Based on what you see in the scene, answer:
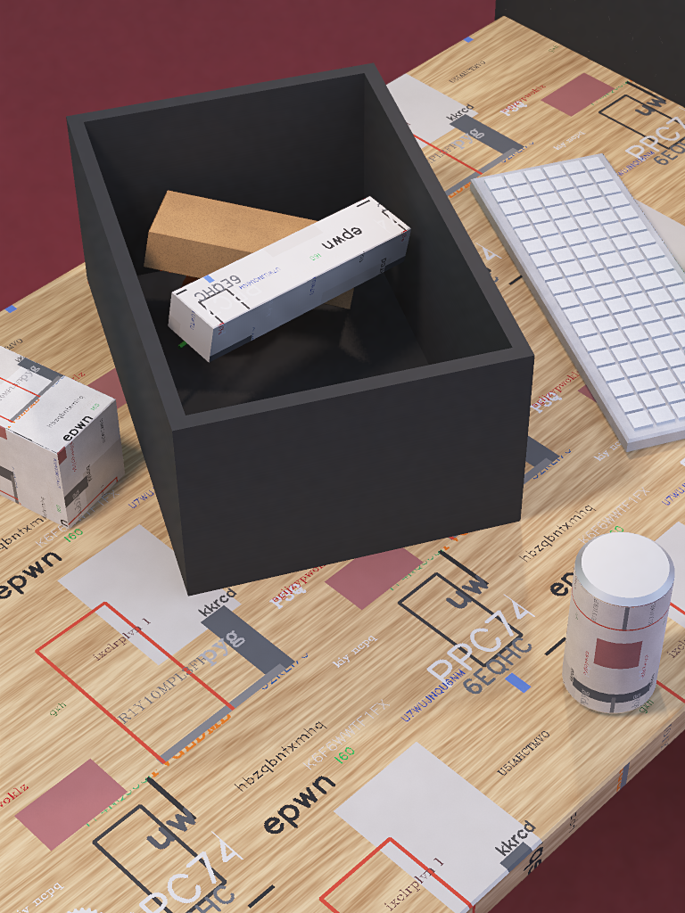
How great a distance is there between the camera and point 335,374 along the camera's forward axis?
158.1 cm

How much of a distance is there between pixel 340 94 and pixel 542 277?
0.232 m

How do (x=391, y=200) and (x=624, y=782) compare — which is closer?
(x=624, y=782)

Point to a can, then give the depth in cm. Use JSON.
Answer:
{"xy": [616, 621], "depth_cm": 126.4}

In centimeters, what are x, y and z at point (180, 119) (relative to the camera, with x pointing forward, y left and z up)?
(157.4, 13.2, 27.5)

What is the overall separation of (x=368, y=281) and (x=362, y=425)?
0.344m

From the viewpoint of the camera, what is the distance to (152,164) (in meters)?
1.596

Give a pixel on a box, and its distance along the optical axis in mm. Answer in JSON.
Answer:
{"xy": [287, 278], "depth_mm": 1452}

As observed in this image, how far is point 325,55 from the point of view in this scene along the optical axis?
126.26 inches

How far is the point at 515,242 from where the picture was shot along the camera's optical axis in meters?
1.684

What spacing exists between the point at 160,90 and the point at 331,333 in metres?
1.624

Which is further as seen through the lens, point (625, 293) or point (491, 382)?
point (625, 293)

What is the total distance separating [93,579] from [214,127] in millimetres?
404

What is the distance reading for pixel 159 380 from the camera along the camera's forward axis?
4.370 feet

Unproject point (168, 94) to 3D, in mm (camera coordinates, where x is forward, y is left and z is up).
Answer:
(3131, 283, 589)

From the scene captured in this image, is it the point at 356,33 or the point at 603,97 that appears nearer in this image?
the point at 603,97

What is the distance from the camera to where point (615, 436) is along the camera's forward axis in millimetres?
1532

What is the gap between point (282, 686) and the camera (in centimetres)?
135.7

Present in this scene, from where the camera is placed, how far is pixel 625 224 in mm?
1696
